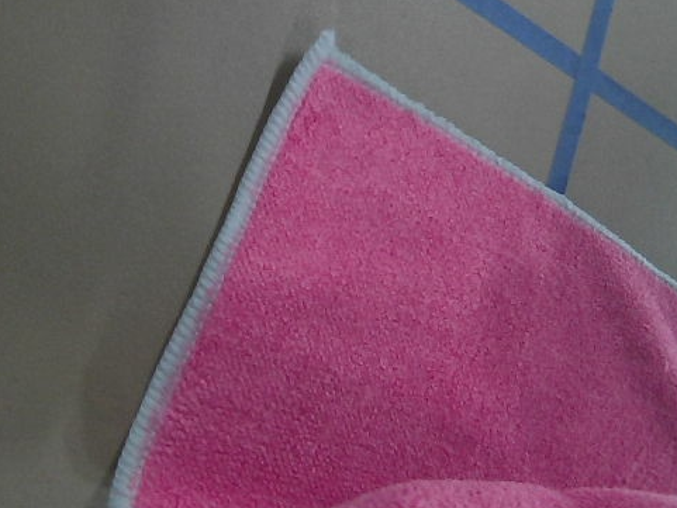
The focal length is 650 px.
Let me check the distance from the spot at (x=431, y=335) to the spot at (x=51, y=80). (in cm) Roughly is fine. 14
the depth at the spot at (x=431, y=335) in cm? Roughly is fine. 22
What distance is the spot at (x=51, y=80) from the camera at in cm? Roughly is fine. 17
